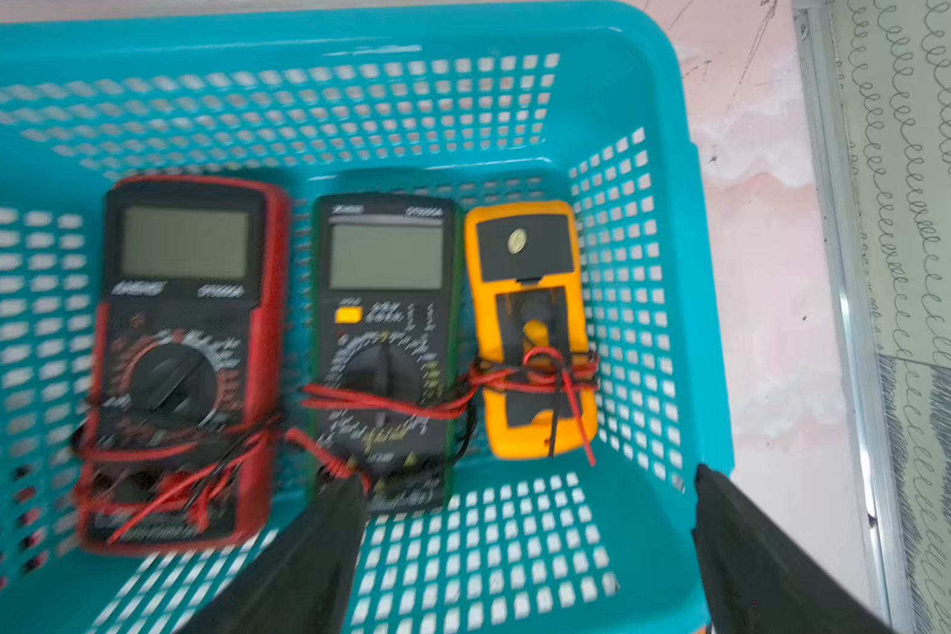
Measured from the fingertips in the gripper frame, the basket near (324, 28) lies 3.1 inches left, 3.7 inches up and 4.6 inches forward.
